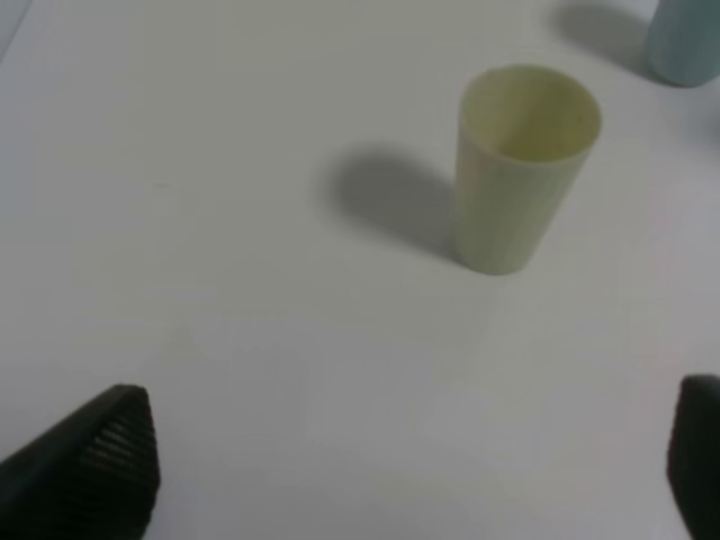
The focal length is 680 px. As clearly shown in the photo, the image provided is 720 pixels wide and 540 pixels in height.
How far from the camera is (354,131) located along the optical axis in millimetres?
443

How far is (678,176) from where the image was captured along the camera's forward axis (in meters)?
0.430

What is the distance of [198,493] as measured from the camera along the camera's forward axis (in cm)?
29.3

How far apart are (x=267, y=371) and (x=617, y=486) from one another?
0.549 feet

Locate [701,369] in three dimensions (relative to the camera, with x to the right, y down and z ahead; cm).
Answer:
(16.7, 4.7, 34.3)

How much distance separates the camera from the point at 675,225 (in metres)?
0.404

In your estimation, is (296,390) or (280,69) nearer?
(296,390)

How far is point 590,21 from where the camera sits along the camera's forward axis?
0.532 m

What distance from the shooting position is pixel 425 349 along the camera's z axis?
34.3cm

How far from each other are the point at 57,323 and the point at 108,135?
142 mm

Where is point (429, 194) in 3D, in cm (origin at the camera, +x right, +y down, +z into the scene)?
(3.8, -4.8, 41.1)

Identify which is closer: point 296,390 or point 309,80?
point 296,390

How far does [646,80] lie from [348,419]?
33.8 centimetres

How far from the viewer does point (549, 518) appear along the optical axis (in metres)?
0.293

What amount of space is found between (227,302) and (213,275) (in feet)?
0.066

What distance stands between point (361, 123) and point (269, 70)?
0.084m

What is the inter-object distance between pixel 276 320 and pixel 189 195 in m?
0.104

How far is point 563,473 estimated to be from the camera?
306 millimetres

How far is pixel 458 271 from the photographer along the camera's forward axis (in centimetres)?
37.5

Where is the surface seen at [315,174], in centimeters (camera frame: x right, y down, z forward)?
(-3.1, -6.1, 41.7)

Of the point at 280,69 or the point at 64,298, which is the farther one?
the point at 280,69
